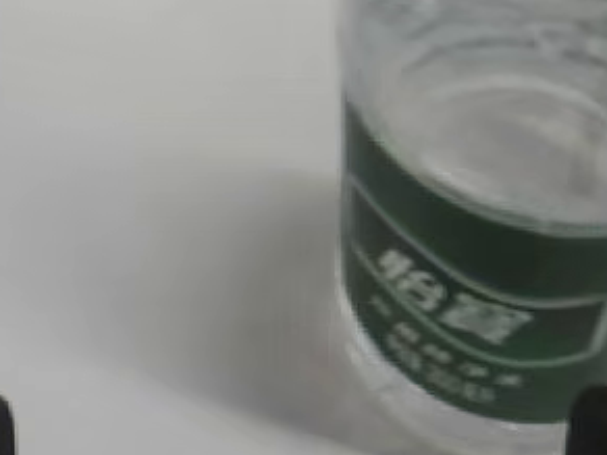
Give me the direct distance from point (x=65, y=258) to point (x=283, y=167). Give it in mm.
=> 55 mm
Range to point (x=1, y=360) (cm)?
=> 21.4 cm
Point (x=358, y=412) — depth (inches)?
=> 8.3 in
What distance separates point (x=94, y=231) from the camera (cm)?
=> 23.1 cm
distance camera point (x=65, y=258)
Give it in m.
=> 0.227 m
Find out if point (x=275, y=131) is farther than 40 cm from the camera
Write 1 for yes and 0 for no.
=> 0
